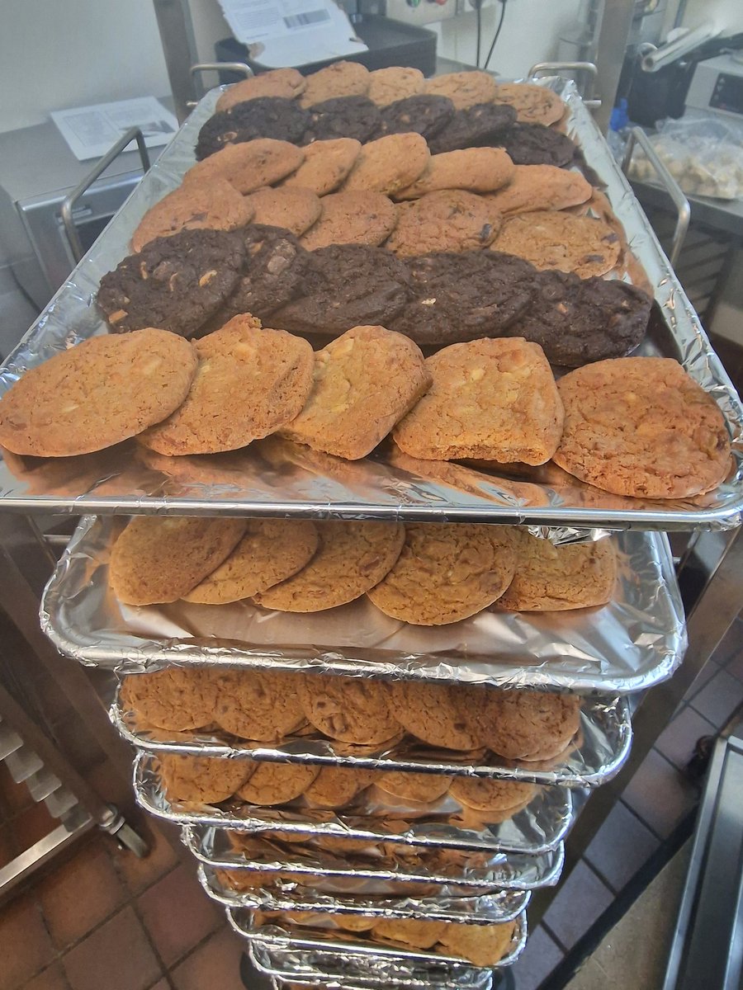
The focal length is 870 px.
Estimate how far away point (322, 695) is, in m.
0.61
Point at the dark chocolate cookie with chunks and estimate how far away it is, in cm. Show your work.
Position in the image: (172, 282)
Endpoints: (103, 313), (243, 251)
Size in the image = √((243 − 103)² + (313 − 251)²) = 153 px
Actual size ≈ 10.5 cm
Depth = focal length × actual size / size in the image = 870 × 10.5 / 153 = 59.7 cm
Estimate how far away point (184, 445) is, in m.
0.51
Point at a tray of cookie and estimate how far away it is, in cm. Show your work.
Position in the image: (373, 601)
Endpoints: (46, 591), (680, 610)
Size in the image = √((680 − 46)² + (610 − 591)²) = 634 px
Actual size ≈ 40.7 cm
Depth = focal length × actual size / size in the image = 870 × 40.7 / 634 = 55.9 cm
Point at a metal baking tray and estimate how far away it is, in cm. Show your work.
Position in the image: (372, 634)
Endpoints: (40, 619), (684, 639)
Size in the image = √((684 − 40)² + (639 − 619)²) = 644 px
Actual size ≈ 40.8 cm
Depth = focal length × actual size / size in the image = 870 × 40.8 / 644 = 55.1 cm
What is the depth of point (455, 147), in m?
0.76
